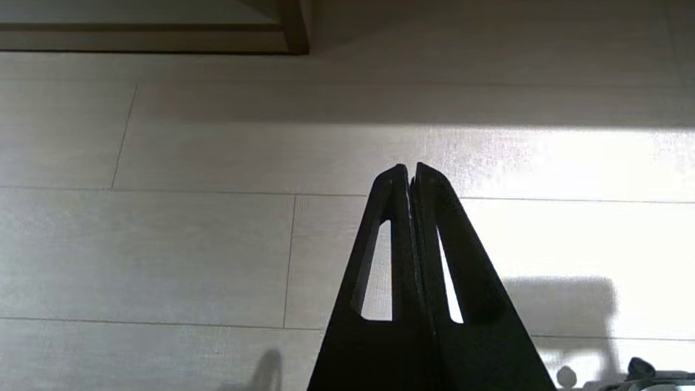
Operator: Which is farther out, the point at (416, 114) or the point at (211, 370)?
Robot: point at (416, 114)
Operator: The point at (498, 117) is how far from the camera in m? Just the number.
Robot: 0.747
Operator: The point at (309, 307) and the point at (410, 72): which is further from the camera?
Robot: point at (410, 72)
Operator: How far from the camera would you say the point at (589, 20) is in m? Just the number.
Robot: 0.792
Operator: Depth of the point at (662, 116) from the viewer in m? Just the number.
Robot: 0.726
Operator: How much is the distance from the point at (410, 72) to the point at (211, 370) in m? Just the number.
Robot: 0.542
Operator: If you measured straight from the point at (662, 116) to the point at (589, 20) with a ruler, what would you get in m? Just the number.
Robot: 0.202
